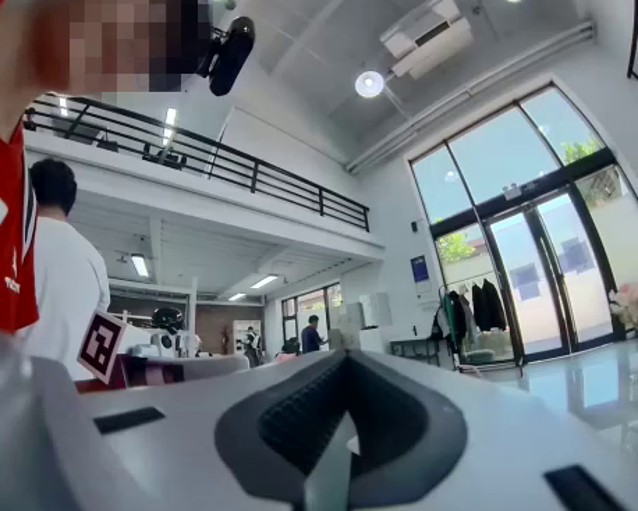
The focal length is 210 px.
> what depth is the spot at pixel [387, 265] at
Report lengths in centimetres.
401.1 centimetres
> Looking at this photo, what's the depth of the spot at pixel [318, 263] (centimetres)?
489.9 centimetres
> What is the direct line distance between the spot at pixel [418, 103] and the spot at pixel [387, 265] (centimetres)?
369.2 centimetres
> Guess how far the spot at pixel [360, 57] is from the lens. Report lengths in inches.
126.2 inches
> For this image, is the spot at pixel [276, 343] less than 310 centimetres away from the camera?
no
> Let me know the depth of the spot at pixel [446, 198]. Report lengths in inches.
137.3 inches
